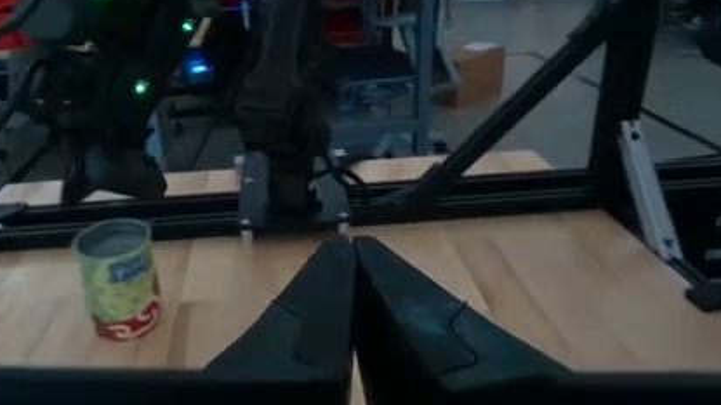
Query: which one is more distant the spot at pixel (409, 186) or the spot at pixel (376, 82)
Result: The spot at pixel (376, 82) is farther.
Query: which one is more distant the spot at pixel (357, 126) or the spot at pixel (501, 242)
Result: The spot at pixel (357, 126) is farther.
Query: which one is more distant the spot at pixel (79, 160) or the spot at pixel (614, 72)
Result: The spot at pixel (614, 72) is farther.
